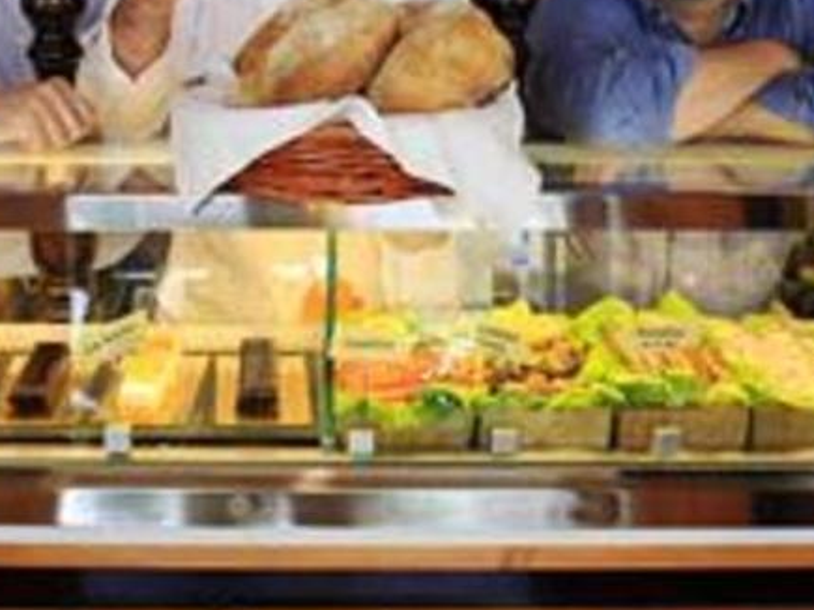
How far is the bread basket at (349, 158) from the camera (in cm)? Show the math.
Edges: (227, 187), (441, 188)
True size ≈ 31.1 cm
Size in the image = sqrt((441 - 227)^2 + (188 - 187)^2) = 214 px
Focal length ≈ 1560 px
Distance = focal length * true size / size in the image = 1560 * 31.1 / 214 = 226.7 cm
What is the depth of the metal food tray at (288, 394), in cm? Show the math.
Edges: (194, 405), (321, 405)
True size ≈ 19.8 cm
Size in the image = 321 - 194 = 127 px
Distance = focal length * true size / size in the image = 1560 * 19.8 / 127 = 243.2 cm
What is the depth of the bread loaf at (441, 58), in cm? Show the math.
Edges: (370, 79), (514, 79)
True size ≈ 21.4 cm
Size in the image = 514 - 370 = 144 px
Distance = focal length * true size / size in the image = 1560 * 21.4 / 144 = 231.8 cm
